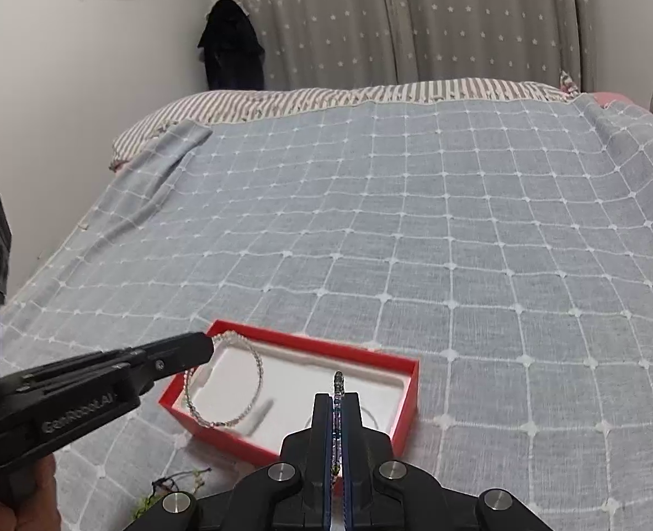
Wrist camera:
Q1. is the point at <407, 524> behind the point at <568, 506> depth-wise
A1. Nope.

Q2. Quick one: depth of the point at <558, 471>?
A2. 17 centimeters.

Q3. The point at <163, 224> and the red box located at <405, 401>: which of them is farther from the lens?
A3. The point at <163, 224>.

